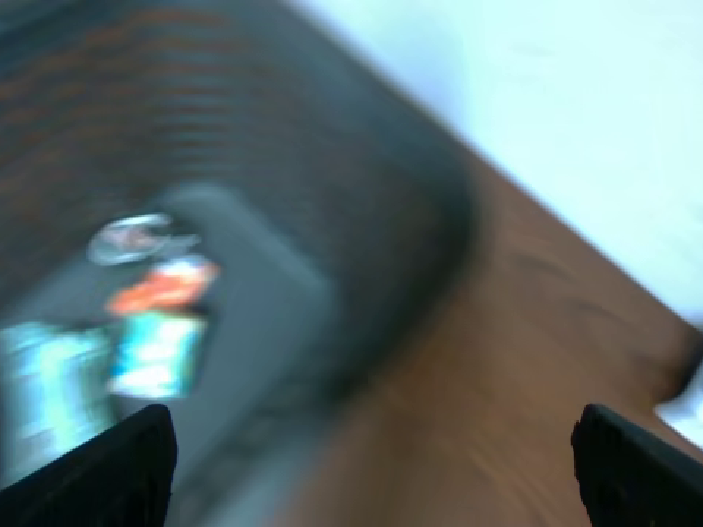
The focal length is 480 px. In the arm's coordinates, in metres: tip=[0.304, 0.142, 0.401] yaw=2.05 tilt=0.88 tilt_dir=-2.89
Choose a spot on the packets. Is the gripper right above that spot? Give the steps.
Packets: pixel (153, 318)
Going straight down, the gripper lands at: (263, 451)
Gap right in the image ~ -0.109 m
Gap up in the image ~ 0.114 m
Image right, in the arm's axes = (cos(yaw), sin(yaw)) = (cos(2.05), sin(2.05)) = (-0.461, 0.887)
Image up, in the arm's axes = (-sin(yaw), cos(yaw)) = (-0.887, -0.461)
Move = gap right * image right + gap up * image up = -0.109 * (-0.461, 0.887) + 0.114 * (-0.887, -0.461) = (-0.051, -0.149) m
Target = tip + move = (0.304, 0.142) + (-0.051, -0.149) = (0.253, -0.007) m
Length of the move = sqrt((-0.051)**2 + (-0.149)**2) = 0.157 m
Lined up (within 0.02 m)? 0.157 >= 0.02, so no
